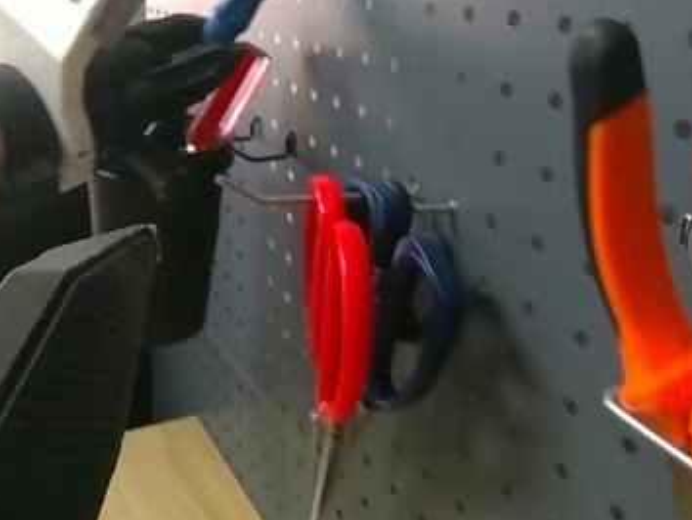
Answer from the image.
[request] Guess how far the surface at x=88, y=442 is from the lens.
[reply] 8.2 cm.
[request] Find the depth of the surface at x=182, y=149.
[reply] 36.7 cm.
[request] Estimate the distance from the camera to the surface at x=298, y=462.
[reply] 46.2 cm.
